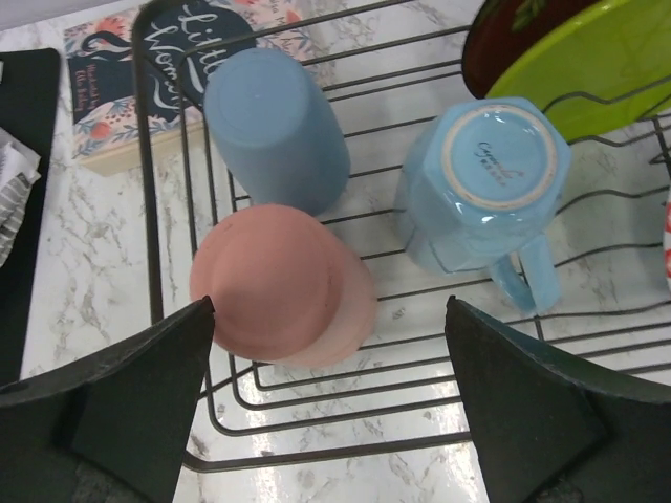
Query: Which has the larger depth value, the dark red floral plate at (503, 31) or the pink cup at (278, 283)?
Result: The dark red floral plate
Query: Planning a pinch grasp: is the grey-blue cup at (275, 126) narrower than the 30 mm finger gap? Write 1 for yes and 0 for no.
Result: 0
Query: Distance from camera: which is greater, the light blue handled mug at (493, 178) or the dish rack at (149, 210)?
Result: The dish rack
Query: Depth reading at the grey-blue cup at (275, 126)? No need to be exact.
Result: 192 mm
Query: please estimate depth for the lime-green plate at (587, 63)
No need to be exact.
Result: 202 mm
